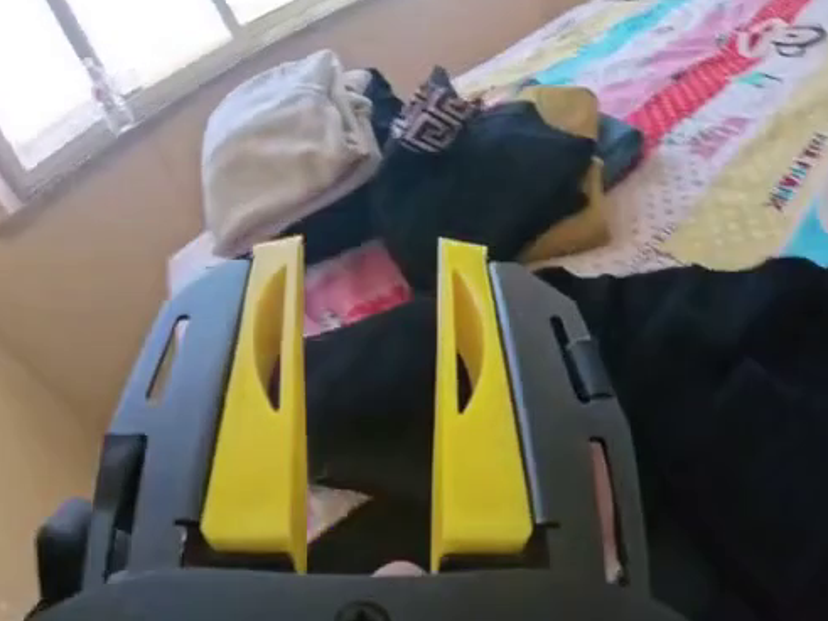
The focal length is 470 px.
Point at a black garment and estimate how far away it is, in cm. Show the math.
Location: (510, 176)
Edges: (376, 227), (594, 151)
Apparent span = √((594 − 376)² + (227 − 151)²) = 231 px
Real span ≈ 26.7 cm
Depth = focal length × real span ÷ apparent span = 470 × 26.7 ÷ 231 = 54.3 cm
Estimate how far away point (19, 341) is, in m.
1.378
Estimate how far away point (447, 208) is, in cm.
50.8
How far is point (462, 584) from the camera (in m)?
0.048
